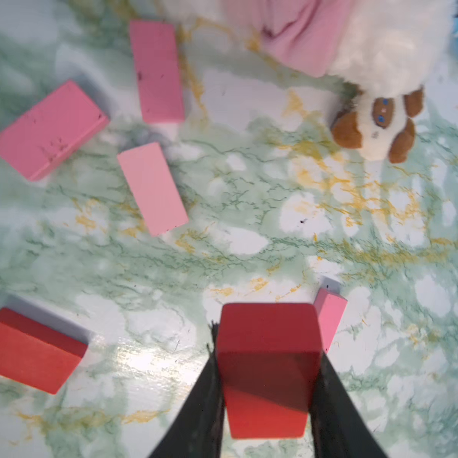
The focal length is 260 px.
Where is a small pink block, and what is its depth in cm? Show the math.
Position in the image: (143, 164)
Endpoints: (134, 196), (173, 180)
Size in pixels = sqrt((173 - 134)^2 + (196 - 180)^2) = 42 px
Physical size: about 2.9 cm
Distance = focal length * physical size / size in pixels = 260 * 2.9 / 42 = 18.0 cm
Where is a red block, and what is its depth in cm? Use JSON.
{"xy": [16, 347], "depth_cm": 16.6}
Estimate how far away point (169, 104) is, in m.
0.185
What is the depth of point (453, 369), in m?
0.384
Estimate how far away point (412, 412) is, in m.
0.360
